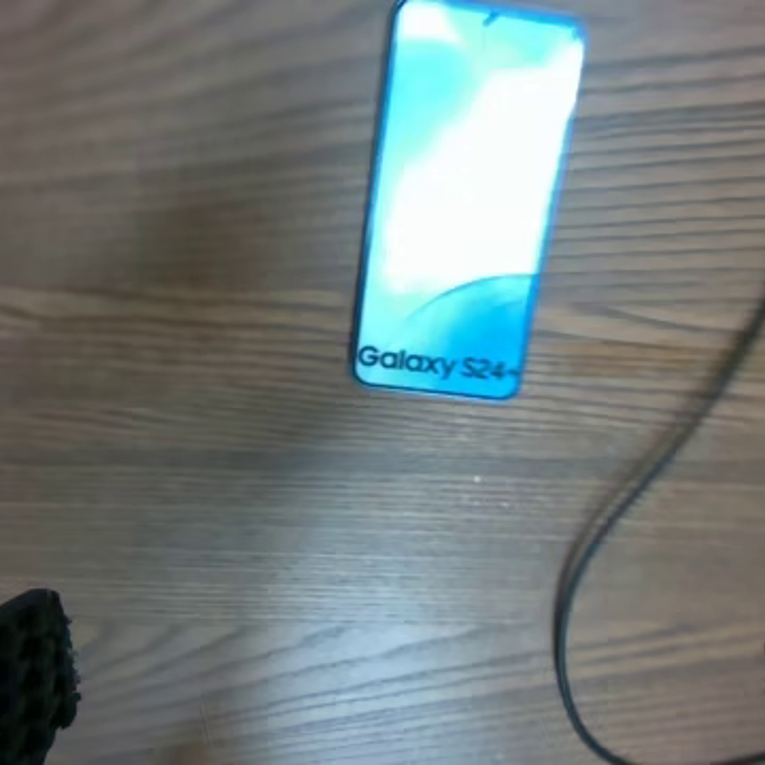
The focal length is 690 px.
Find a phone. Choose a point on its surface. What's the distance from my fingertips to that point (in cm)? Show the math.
Where the fingertips would meet: pixel (398, 628), depth ~ 9.5 cm
Phone: pixel (485, 62), depth ~ 27.2 cm
Ahead = object depth - fingertip depth = 27.2 - 9.5 = 17.7 cm
Right of the fingertips ~ 3.2 cm
Down from the fingertips ~ -16.0 cm
Straight-line distance = sqrt(ahead**2 + right**2 + down**2) = sqrt(17.7**2 + 3.2**2 + (-16.0)**2) = 24.1 cm
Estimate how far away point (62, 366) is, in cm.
29.6
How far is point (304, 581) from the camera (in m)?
0.333
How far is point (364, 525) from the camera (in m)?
0.327
